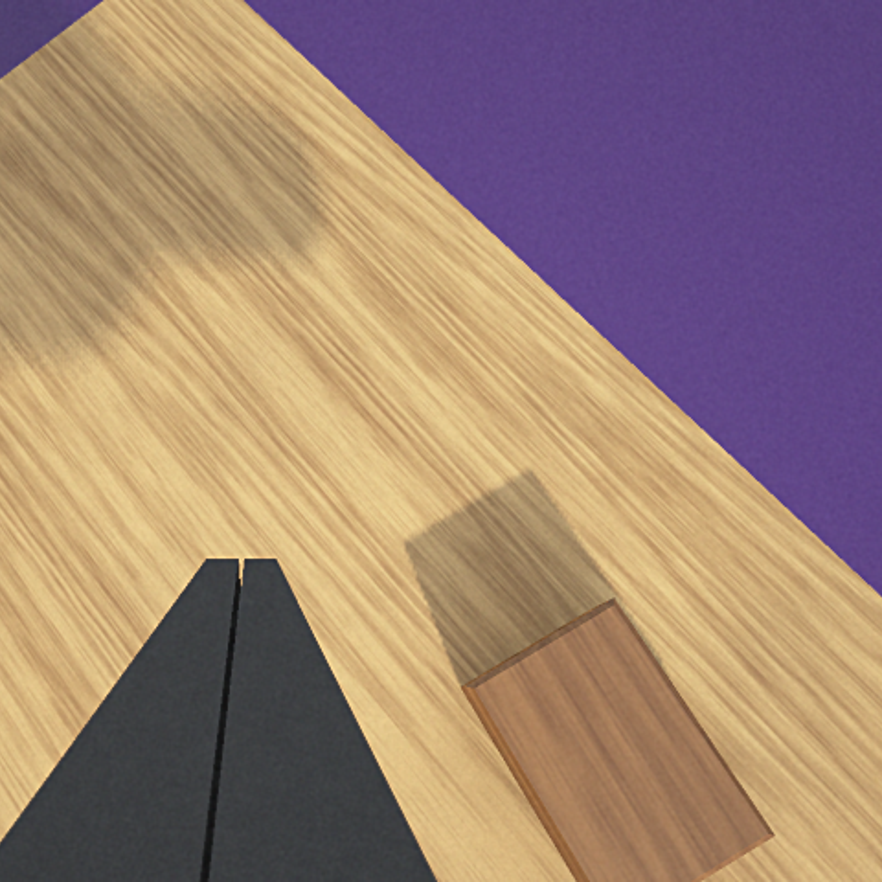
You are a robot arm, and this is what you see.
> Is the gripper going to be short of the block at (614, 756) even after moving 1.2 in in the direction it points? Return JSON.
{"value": false}
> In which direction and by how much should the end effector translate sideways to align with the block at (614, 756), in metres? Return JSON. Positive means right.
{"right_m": 0.078}
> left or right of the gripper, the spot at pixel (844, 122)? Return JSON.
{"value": "right"}
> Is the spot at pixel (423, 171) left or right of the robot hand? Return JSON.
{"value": "right"}
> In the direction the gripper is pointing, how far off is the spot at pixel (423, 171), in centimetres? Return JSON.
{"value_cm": 16.9}
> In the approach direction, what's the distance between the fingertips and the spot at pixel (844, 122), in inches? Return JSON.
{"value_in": 6.5}
